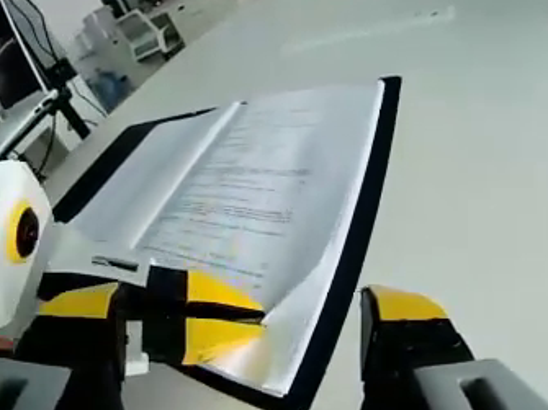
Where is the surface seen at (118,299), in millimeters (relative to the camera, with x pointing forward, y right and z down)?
(98, -47, 31)

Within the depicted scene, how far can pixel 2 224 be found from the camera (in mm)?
102

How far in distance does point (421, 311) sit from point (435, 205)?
13.9 cm

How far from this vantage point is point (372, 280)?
0.19m

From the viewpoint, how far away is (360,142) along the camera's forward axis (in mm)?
275

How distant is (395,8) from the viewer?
46.6cm

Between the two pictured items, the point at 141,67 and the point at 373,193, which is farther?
the point at 141,67

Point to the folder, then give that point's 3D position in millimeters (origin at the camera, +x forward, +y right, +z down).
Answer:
[362, 187], at (246, 64, -12)

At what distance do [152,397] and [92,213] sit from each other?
0.925ft

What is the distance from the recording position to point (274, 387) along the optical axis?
164mm

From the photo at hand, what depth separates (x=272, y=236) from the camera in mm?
239

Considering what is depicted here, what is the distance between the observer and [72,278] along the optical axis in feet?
0.51

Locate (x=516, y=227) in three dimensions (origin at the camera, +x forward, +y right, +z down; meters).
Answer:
(0.168, 0.143, 0.020)

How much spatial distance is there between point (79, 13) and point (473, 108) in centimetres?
478.7

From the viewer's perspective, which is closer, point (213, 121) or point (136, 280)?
point (136, 280)

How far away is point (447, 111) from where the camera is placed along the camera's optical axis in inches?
10.25

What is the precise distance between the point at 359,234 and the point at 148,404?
0.17m

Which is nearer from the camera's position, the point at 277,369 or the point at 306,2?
the point at 277,369
